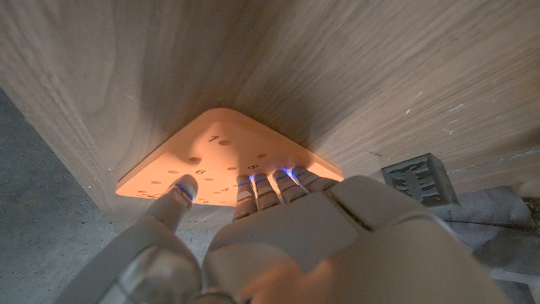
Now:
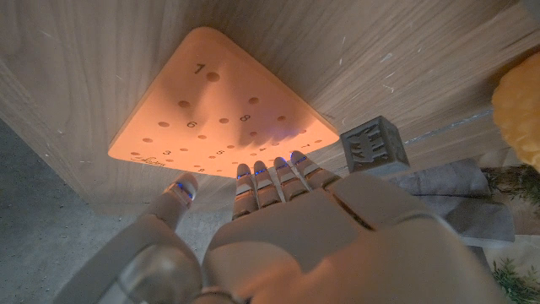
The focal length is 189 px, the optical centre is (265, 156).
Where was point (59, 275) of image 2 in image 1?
out of view
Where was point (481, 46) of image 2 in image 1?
out of view
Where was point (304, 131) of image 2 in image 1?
hidden
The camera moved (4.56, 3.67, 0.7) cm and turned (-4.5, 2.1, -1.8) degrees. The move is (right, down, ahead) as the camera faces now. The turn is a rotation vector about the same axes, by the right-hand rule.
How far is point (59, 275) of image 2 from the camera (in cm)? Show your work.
In image 1: out of view, so can't triangulate
Depth ≈ 55.8 cm
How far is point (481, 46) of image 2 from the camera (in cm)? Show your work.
In image 1: out of view, so can't triangulate
Depth ≈ 14.2 cm
